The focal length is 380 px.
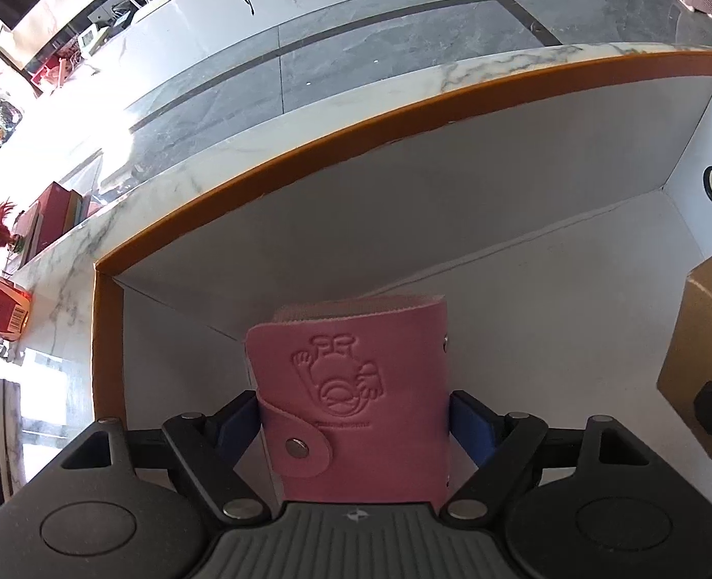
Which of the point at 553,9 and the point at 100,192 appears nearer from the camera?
the point at 553,9

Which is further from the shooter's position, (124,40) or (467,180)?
(124,40)

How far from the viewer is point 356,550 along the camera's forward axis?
4.9cm

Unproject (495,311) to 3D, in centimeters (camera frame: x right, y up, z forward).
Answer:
(6.9, -1.0, 18.1)

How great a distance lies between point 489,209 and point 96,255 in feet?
1.095

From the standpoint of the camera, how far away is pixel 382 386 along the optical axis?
0.116 m

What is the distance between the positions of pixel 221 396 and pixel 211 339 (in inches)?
1.15

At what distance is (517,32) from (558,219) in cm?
97.2

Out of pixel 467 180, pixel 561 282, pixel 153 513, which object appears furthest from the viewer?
pixel 561 282

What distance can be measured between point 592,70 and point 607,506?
12.4 centimetres

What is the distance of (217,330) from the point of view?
191 millimetres

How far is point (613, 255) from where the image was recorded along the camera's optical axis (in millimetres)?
171

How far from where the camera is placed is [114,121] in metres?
1.236

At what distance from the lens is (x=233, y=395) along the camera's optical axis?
18.1 cm

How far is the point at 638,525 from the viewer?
0.142 ft

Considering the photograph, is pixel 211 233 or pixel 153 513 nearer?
pixel 153 513

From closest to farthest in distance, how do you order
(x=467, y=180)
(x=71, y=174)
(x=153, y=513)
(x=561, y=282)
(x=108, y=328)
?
1. (x=153, y=513)
2. (x=108, y=328)
3. (x=467, y=180)
4. (x=561, y=282)
5. (x=71, y=174)

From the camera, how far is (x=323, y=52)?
0.956 metres

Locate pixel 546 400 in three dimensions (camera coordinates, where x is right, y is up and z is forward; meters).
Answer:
(0.090, -0.051, 0.159)

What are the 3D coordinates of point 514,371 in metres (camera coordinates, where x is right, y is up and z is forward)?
(0.076, -0.038, 0.168)

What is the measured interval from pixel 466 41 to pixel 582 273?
94.3cm

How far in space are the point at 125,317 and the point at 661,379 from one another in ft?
0.798

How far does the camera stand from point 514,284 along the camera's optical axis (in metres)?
0.182
